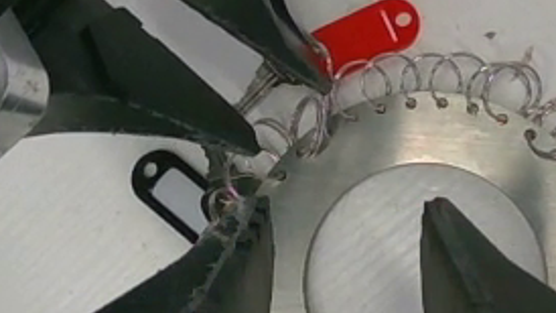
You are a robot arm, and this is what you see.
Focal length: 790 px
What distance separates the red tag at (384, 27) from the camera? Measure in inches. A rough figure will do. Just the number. 12
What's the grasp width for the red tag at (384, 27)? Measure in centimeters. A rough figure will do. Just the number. 2
